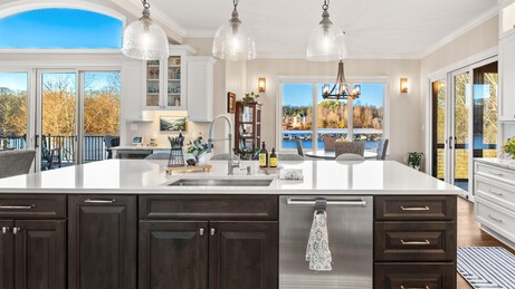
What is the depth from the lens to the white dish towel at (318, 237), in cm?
210.4
